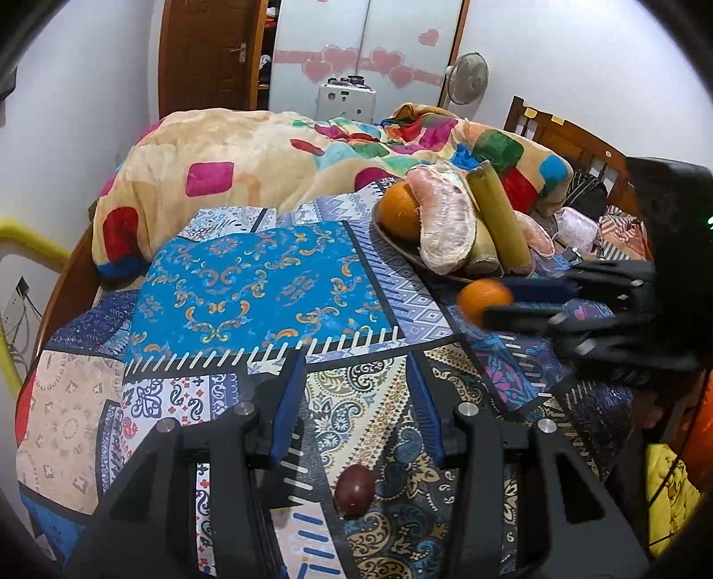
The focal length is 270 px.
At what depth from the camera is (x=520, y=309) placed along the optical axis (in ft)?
0.439

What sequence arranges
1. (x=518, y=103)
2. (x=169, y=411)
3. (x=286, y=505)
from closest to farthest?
(x=286, y=505)
(x=169, y=411)
(x=518, y=103)

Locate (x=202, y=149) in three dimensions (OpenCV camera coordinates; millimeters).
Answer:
(-323, -287, 450)

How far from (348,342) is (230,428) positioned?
0.413 feet

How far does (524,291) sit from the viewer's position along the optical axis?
0.159 m

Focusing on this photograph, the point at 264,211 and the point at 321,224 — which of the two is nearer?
the point at 321,224

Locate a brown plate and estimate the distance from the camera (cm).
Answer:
(392, 241), 26.4 cm

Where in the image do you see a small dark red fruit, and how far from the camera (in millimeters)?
(354, 490), 102 millimeters

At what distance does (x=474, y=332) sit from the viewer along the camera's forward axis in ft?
0.675

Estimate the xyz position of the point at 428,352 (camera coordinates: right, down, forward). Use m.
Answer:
(0.051, 0.047, 0.188)

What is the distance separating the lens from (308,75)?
1478 millimetres

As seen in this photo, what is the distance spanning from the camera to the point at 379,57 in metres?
1.486

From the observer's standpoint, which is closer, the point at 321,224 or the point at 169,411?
the point at 169,411

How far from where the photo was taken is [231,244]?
0.802ft

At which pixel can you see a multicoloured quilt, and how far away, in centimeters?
(268, 156), 46.8 centimeters

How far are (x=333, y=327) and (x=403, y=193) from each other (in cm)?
14.4

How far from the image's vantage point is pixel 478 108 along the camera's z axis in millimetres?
1565

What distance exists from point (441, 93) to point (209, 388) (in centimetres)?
240.9

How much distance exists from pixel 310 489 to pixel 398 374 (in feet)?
0.303

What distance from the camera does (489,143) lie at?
2.211 feet
